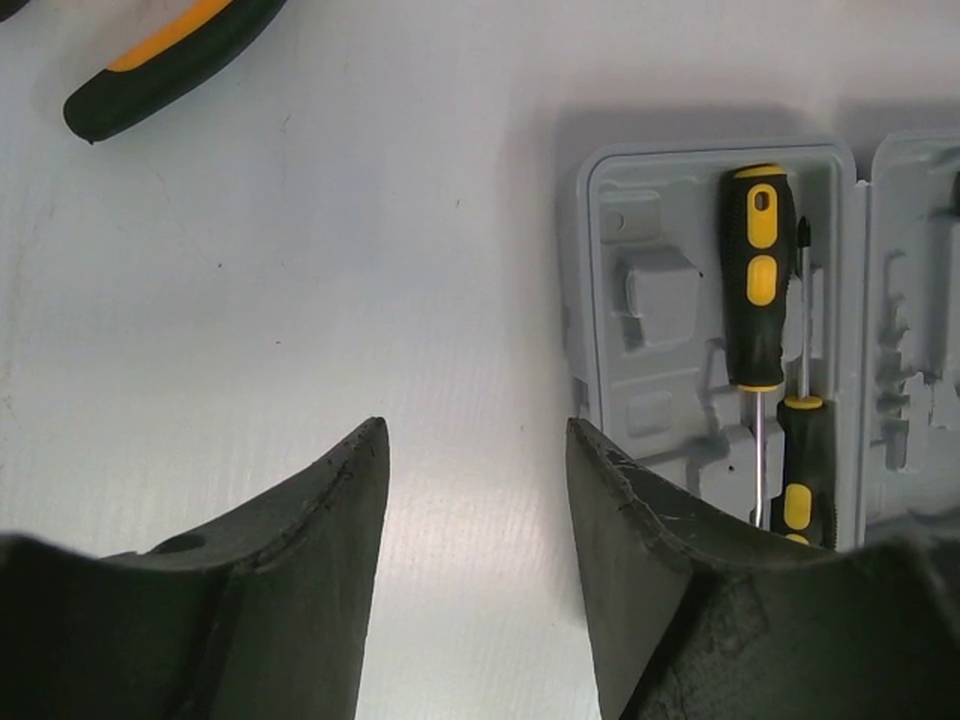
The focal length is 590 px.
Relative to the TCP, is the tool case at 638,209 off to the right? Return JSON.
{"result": true}
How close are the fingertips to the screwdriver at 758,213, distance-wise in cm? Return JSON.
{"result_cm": 13.9}
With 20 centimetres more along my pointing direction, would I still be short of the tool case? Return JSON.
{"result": false}
